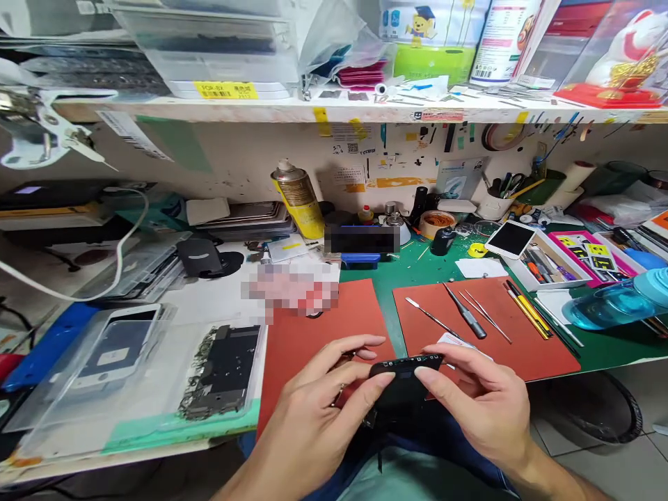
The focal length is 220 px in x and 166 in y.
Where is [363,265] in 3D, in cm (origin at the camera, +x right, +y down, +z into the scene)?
(6.2, 4.1, 46.4)

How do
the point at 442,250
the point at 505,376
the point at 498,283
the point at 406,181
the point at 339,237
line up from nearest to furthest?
1. the point at 505,376
2. the point at 498,283
3. the point at 442,250
4. the point at 406,181
5. the point at 339,237

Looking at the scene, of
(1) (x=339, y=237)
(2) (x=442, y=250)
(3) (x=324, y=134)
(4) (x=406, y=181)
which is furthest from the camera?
(1) (x=339, y=237)

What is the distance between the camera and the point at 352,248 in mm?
630

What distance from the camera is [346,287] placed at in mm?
451

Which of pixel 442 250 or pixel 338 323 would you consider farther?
pixel 442 250

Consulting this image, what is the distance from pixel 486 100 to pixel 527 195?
17.05 inches

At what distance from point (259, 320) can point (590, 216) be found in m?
0.867

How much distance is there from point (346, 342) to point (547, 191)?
25.51 inches

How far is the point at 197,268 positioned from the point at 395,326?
0.393m

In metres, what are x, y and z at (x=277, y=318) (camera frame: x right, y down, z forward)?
(-0.095, 0.163, 0.439)

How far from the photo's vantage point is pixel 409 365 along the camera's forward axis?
192 mm

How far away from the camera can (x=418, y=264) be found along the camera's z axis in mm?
453

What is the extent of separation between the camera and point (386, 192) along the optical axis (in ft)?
1.795

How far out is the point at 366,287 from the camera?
17.18 inches

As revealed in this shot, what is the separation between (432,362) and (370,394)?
0.213ft

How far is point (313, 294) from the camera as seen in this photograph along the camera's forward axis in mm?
451

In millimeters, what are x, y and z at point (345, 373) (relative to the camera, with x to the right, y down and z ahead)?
(11, 139, 192)

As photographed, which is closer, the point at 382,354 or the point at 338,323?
the point at 382,354

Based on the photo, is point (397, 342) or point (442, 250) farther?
point (442, 250)

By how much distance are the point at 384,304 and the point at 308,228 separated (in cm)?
28.0

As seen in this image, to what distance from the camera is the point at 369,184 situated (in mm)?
526

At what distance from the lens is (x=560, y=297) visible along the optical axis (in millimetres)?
344
